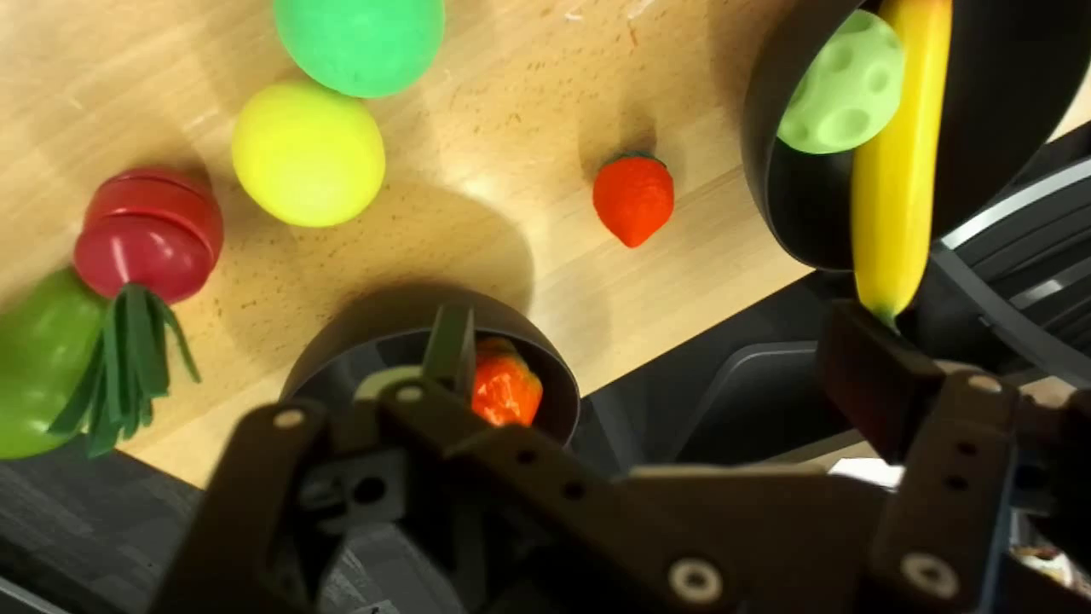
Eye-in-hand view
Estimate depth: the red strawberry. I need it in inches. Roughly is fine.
Depth: 12 inches.
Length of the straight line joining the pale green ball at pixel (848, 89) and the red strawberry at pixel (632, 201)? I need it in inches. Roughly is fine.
roughly 4 inches
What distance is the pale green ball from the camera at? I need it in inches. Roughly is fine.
About 11 inches.
